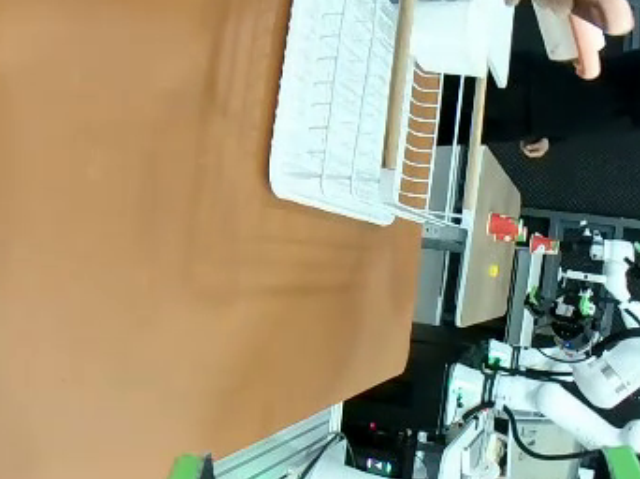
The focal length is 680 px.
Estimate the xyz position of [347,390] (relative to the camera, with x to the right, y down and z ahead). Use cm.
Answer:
(3.8, 22.1, 97.9)

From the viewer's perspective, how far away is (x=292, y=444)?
3.389 ft

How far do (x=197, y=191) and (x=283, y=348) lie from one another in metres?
0.259

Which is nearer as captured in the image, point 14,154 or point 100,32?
point 14,154

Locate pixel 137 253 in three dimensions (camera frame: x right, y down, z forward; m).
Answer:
(-0.142, 0.010, 0.514)

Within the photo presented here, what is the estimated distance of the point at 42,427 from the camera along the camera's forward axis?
42.5cm

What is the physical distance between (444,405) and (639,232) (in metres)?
3.011

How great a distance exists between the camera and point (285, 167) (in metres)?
0.713

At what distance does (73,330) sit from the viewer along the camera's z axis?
453 millimetres

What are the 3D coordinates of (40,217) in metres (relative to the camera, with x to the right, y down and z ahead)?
(-0.182, -0.016, 0.416)

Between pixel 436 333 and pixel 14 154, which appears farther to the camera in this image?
pixel 436 333

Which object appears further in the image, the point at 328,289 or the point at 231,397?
the point at 328,289

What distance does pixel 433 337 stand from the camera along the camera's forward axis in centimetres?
230.1

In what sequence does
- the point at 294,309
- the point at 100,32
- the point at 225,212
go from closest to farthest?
the point at 100,32 < the point at 225,212 < the point at 294,309

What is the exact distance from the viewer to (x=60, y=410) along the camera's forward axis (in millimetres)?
444

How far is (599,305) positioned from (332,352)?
54.9 centimetres

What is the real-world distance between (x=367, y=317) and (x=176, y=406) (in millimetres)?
496

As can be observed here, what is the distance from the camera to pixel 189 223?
57.6cm

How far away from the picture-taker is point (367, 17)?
86.3 centimetres

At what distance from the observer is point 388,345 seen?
114.5 cm

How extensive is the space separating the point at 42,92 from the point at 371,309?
0.716 meters

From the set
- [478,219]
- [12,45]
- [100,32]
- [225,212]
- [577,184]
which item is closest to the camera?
[12,45]

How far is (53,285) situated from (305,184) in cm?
37.1
